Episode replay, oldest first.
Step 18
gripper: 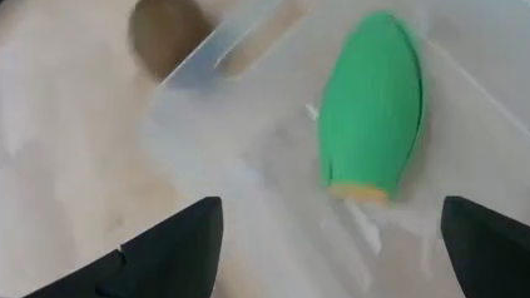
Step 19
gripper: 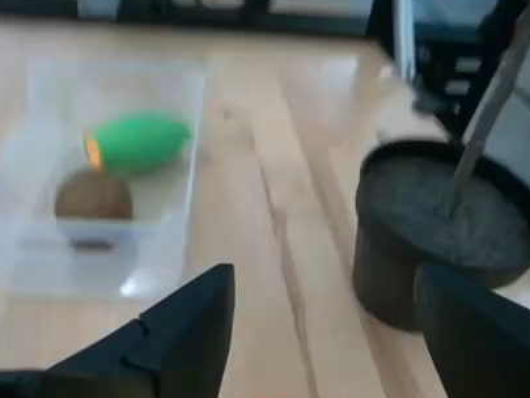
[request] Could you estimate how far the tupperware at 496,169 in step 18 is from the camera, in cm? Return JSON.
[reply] {"value_cm": 18}
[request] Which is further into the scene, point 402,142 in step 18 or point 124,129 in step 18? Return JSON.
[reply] {"value": "point 124,129 in step 18"}
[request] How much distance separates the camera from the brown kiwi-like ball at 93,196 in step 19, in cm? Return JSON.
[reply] {"value_cm": 30}
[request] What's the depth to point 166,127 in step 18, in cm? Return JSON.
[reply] {"value_cm": 28}
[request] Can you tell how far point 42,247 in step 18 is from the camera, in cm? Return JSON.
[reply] {"value_cm": 31}
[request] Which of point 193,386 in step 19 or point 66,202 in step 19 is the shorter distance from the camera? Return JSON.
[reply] {"value": "point 193,386 in step 19"}
